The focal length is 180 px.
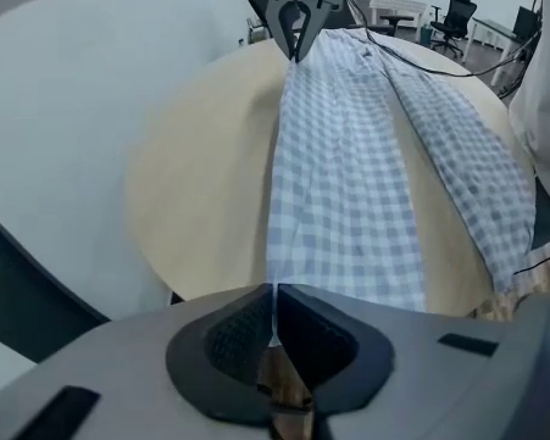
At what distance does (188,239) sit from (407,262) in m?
0.26

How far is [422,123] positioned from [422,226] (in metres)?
0.19

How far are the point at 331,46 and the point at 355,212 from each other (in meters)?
0.57

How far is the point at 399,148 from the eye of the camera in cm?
22.8

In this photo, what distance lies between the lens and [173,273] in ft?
0.73

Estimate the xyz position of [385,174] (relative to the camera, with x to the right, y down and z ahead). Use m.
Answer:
(0.145, -0.055, 0.215)

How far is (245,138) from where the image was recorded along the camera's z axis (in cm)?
29.6

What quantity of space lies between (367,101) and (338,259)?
29.7cm

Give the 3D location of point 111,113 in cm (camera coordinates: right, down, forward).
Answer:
(-65.8, -40.2, 51.5)

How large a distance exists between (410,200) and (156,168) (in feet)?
1.39

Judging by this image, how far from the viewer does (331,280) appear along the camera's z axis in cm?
17.1

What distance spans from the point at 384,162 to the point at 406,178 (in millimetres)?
37

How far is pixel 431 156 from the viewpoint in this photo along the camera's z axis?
209mm

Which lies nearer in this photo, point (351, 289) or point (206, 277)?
point (351, 289)

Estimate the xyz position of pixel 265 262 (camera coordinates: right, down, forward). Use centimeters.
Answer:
(-1.1, 4.7, 20.4)

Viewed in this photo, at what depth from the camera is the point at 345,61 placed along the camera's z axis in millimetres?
356

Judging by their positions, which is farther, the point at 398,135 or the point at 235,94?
the point at 235,94

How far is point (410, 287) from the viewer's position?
162 millimetres

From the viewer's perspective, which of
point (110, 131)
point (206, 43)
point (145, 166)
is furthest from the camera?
point (206, 43)

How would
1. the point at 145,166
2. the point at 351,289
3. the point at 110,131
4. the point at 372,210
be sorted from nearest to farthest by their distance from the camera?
the point at 351,289 → the point at 372,210 → the point at 145,166 → the point at 110,131

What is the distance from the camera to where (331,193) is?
8.22 inches

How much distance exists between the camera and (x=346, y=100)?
0.29 meters

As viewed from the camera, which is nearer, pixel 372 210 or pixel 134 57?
pixel 372 210
